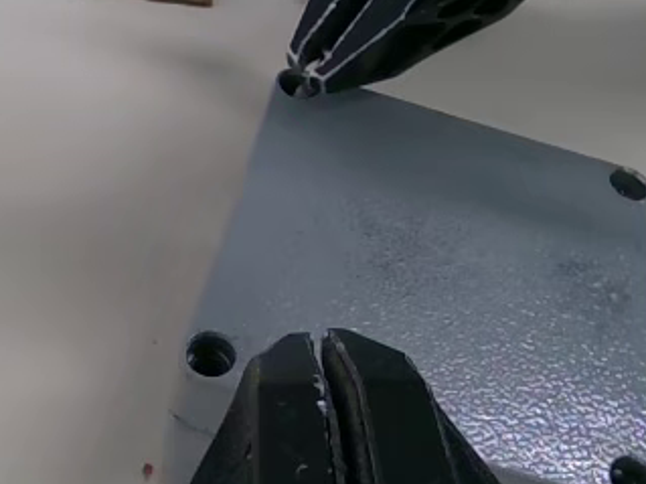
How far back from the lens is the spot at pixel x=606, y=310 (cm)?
14.3 cm
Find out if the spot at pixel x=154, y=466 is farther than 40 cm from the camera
No
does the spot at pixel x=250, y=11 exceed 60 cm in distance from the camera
No
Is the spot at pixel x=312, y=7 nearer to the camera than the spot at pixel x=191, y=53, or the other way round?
The spot at pixel x=312, y=7
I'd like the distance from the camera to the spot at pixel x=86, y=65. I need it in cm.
22.4 cm
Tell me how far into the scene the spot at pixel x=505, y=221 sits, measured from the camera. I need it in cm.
14.6 cm
